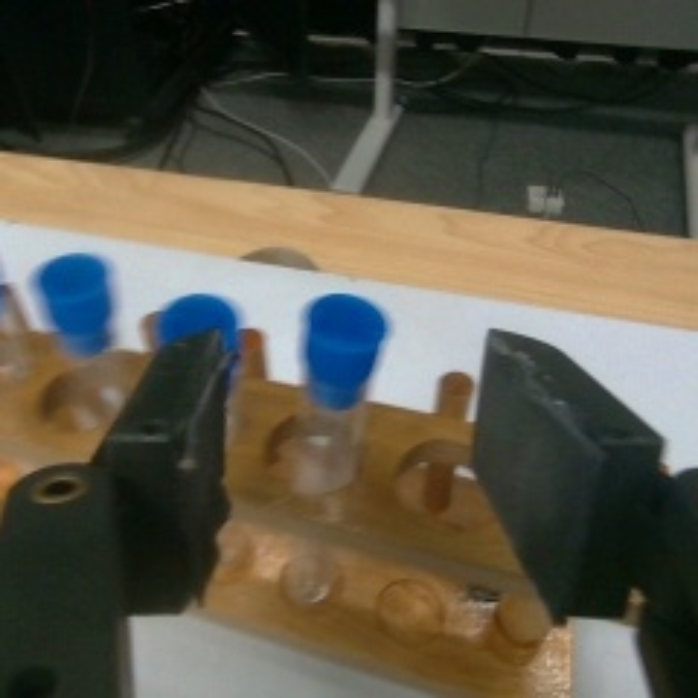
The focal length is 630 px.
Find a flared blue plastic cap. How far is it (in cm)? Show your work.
Location: (347, 327)
Edge pixels: (346, 295), (346, 408)
Span in pixels = 408 − 295 = 113 px
Real span ≈ 2.2 cm
Depth = focal length × real span ÷ span in pixels = 630 × 2.2 ÷ 113 = 12.3 cm
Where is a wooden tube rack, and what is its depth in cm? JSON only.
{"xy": [405, 620], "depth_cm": 18.5}
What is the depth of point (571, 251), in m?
0.348
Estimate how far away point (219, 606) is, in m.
0.193
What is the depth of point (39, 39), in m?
1.377
